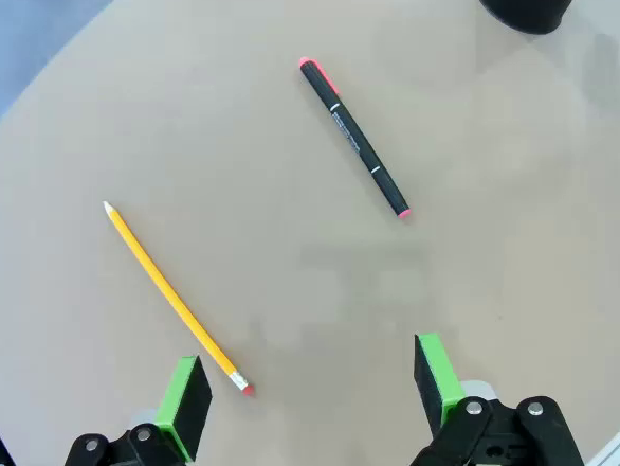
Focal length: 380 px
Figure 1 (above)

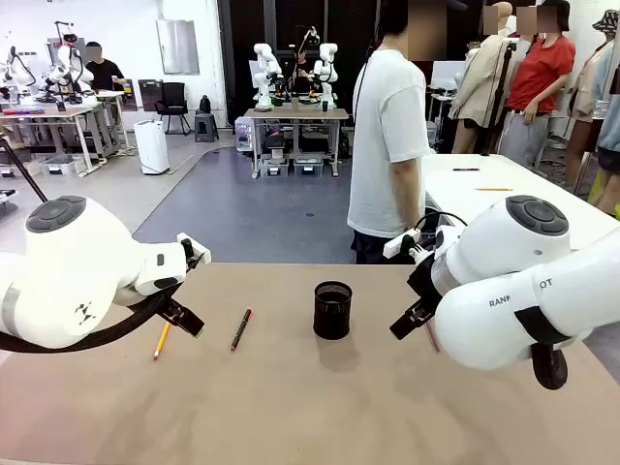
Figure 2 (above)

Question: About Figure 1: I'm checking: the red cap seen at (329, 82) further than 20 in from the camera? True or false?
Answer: False

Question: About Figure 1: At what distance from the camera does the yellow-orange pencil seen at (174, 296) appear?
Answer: About 10.1 in

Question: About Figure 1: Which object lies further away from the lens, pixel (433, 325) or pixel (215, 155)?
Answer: Pixel (215, 155)

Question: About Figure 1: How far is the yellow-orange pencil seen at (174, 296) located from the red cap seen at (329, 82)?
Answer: About 7.5 in

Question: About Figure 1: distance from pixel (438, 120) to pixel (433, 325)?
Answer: About 5.5 in

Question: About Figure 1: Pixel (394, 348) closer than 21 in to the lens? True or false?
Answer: True

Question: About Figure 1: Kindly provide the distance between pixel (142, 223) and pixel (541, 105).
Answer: About 12.5 in

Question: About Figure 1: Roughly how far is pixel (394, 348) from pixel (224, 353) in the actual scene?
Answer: About 4.5 in

